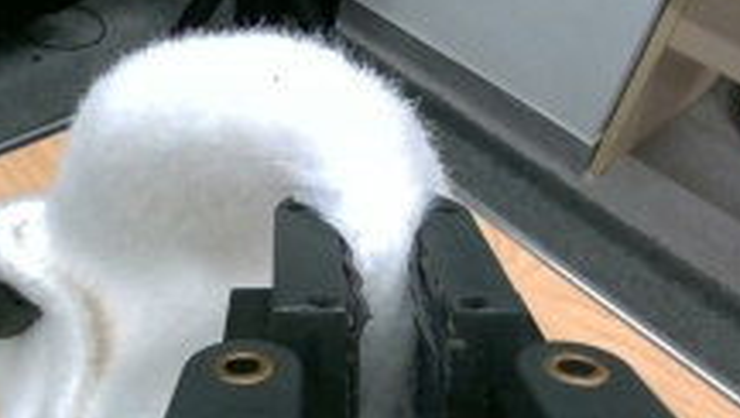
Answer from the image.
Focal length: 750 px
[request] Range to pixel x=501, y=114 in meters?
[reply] 1.65 m
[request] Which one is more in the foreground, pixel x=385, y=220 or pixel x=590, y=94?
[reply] Pixel x=385, y=220
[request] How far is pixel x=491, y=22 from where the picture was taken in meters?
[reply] 1.57 m
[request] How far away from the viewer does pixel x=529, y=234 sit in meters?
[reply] 1.44 m
